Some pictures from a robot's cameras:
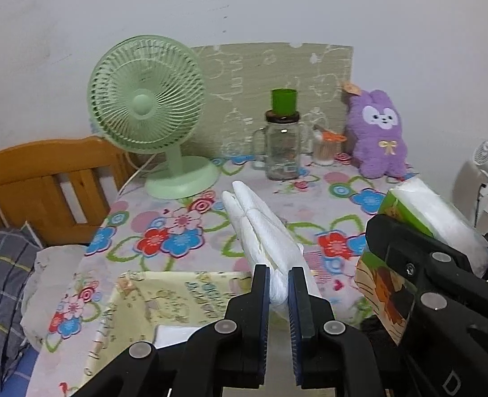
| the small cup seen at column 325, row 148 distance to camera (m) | 0.614 |
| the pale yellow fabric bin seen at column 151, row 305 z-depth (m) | 0.278 |
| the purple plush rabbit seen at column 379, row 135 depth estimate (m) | 0.549 |
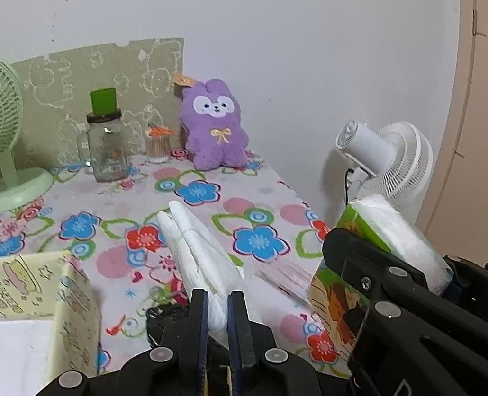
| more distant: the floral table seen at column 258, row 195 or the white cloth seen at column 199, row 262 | floral table |
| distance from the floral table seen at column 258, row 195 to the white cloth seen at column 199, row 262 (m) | 0.409 |
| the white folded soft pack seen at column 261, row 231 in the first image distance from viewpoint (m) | 0.139 |
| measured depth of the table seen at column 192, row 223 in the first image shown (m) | 0.489 |
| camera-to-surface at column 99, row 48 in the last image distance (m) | 0.541 |
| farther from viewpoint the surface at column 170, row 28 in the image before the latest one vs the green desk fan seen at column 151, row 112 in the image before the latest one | surface at column 170, row 28 in the image before the latest one |
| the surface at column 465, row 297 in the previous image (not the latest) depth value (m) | 0.052 |
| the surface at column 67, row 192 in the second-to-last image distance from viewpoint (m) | 0.753 |
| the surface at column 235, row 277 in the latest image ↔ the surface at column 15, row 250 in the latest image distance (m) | 0.421 |
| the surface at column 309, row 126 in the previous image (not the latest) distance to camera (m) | 0.672 |
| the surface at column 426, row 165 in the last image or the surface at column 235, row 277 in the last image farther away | surface at column 426, row 165 in the last image |
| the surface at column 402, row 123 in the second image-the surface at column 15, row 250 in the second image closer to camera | surface at column 15, row 250 in the second image |
